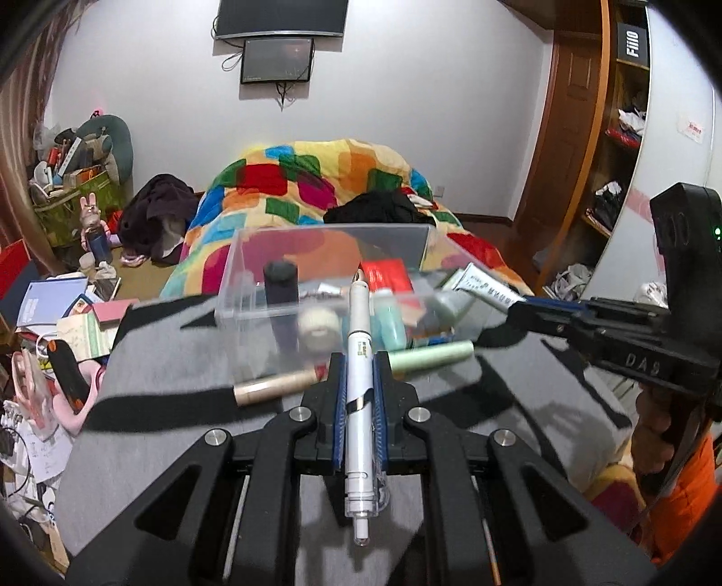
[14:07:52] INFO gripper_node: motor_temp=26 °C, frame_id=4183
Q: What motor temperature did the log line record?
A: 26 °C
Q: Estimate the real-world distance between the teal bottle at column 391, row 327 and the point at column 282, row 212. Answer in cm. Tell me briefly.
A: ~57.9 cm
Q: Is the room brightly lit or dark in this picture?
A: Brightly lit
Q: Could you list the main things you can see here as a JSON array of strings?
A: ["gripper jaws", "white pen", "clear plastic bin", "black cylinder", "teal bottle", "white tube", "beige tube", "pale green tube", "patchwork bedspread", "wall-mounted screens", "wooden door", "shelves", "second handheld gripper"]
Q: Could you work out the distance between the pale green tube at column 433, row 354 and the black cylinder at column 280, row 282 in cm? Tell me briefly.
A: Best guess: 14.4 cm.
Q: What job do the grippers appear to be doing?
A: Sorting small items with a clear bin
